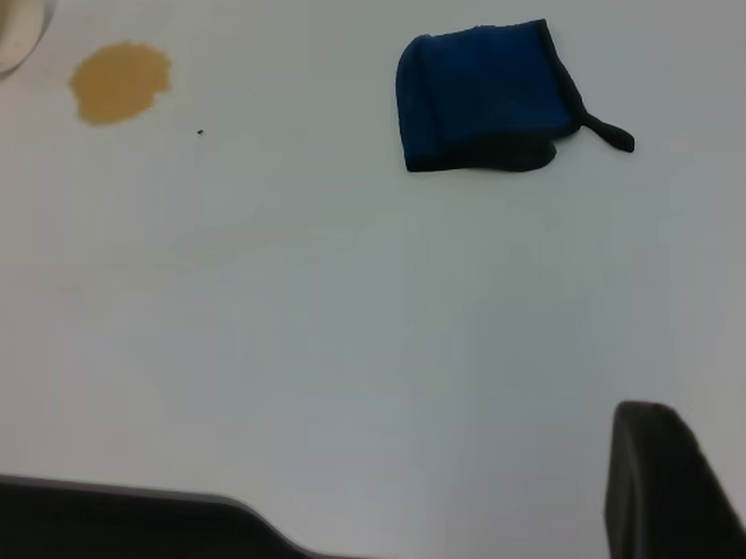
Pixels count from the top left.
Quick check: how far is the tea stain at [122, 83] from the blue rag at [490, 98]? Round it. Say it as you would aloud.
Ten inches
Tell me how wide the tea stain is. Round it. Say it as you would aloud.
Three inches
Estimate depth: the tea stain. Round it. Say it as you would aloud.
Twenty-four inches
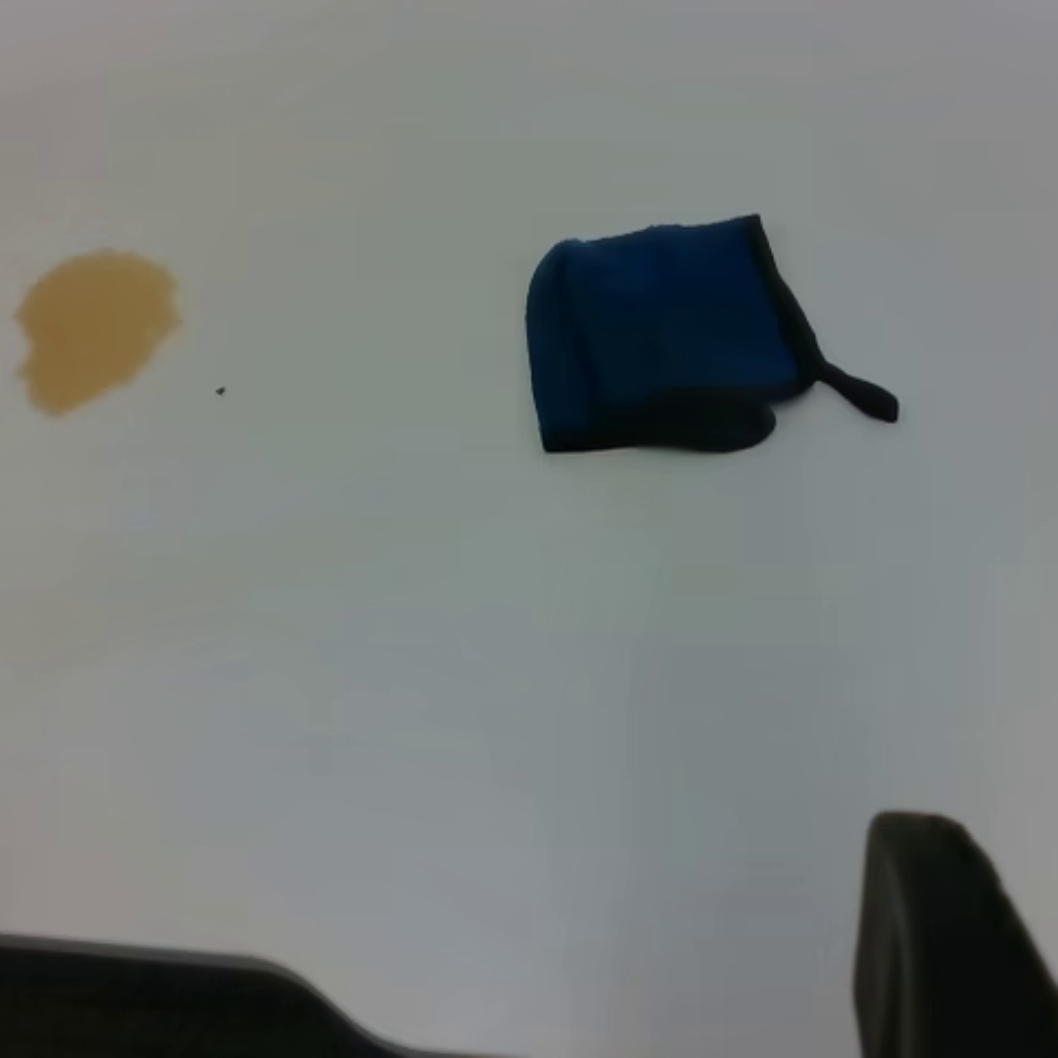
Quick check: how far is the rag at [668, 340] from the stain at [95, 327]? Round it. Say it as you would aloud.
Ten inches
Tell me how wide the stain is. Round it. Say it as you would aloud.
Three inches
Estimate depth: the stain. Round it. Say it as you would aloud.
Twenty-four inches
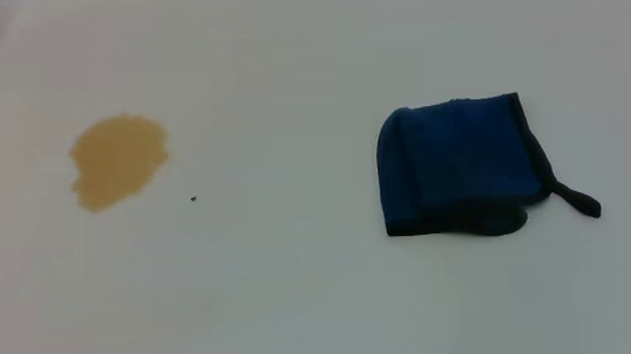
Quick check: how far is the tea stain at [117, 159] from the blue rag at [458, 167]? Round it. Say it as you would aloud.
Ten inches
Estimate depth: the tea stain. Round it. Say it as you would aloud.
Twenty-four inches
